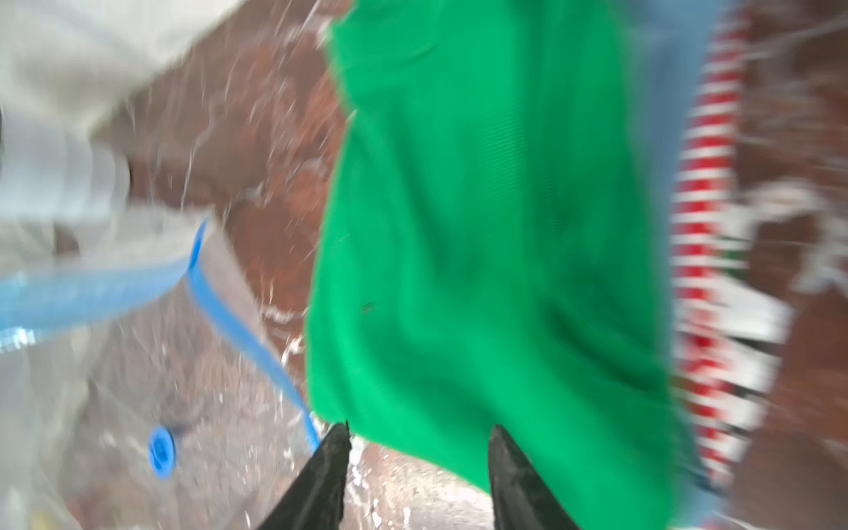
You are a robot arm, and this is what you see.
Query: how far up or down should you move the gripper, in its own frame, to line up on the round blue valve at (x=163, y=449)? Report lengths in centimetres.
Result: 25.8 centimetres down.
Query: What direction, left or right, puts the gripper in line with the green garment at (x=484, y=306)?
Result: Right.
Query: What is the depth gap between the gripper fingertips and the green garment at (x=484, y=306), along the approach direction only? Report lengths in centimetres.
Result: About 6.3 centimetres.
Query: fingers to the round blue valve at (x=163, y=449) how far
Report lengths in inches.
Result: About 17.0 inches.
